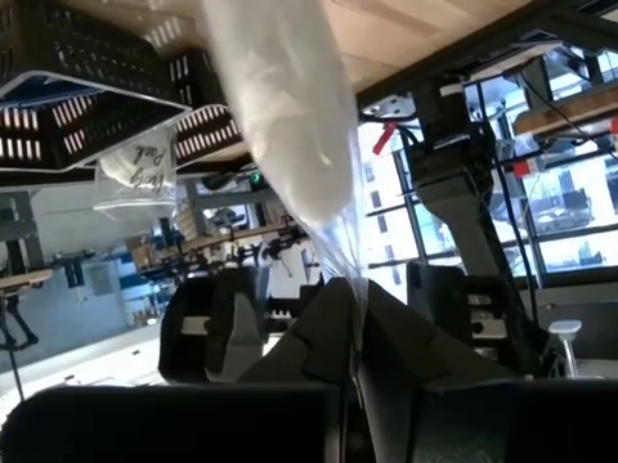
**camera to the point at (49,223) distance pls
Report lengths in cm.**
About 359.6 centimeters.

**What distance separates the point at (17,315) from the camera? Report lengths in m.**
The depth is 3.242 meters.

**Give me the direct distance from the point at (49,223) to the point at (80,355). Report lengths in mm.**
About 1179 millimeters.

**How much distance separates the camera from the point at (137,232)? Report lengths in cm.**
407.0 centimeters or so.

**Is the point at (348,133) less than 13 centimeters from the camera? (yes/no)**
Yes.

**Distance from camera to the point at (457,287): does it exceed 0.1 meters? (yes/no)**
Yes.

